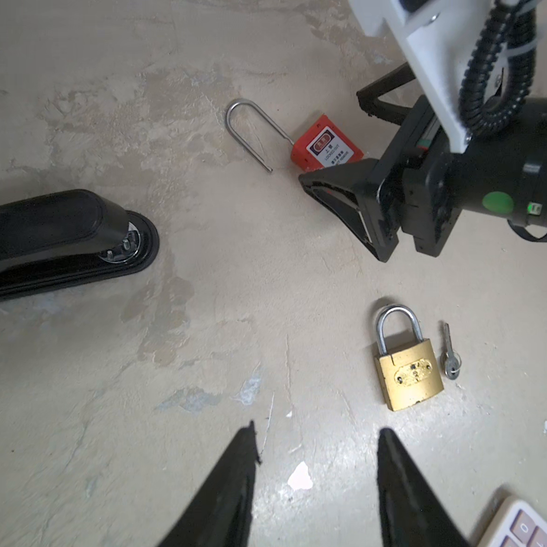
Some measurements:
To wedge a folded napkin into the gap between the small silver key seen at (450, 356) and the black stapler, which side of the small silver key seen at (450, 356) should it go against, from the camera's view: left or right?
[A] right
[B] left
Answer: [B] left
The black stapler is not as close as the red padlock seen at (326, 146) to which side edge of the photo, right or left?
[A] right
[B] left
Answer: [A] right
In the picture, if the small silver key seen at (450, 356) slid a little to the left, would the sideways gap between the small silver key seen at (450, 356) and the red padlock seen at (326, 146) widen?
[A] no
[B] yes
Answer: [A] no
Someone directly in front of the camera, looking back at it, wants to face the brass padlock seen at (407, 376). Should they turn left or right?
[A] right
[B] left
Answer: [B] left
